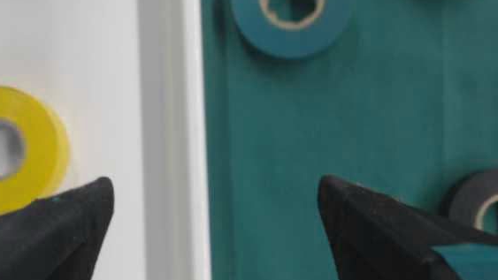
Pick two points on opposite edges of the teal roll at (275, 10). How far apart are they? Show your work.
Actual span ≈ 6.8 cm
Edges: (233, 10), (350, 10)
Span in the image = 350 - 233 = 117 px
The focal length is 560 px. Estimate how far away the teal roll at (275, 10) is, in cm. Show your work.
Distance from the camera = focal length · actual span / span in the image = 560 · 6.8 / 117 = 32.5 cm
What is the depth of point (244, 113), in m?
0.34
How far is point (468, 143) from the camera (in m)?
0.33
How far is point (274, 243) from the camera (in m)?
0.34
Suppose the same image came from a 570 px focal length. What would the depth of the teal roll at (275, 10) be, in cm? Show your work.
Distance from the camera = focal length · actual span / span in the image = 570 · 6.8 / 117 = 33.1 cm
